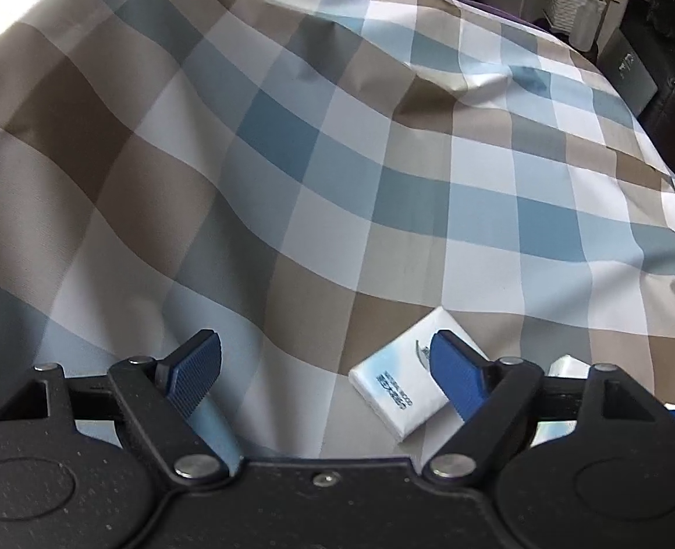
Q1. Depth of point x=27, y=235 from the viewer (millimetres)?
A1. 152 millimetres

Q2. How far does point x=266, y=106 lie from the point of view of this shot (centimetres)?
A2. 31.1 centimetres

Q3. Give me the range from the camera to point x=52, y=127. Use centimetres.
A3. 16.6 centimetres

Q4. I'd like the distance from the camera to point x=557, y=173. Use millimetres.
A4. 368 millimetres

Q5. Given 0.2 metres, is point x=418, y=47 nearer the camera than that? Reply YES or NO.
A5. NO

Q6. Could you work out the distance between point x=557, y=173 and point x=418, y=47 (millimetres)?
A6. 219 millimetres

